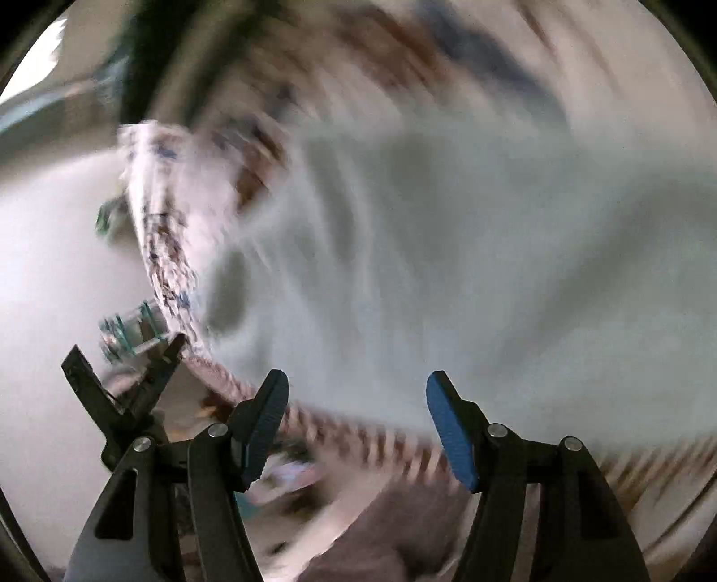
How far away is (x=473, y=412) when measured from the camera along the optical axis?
0.274 ft

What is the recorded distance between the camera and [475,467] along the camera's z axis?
0.205 ft
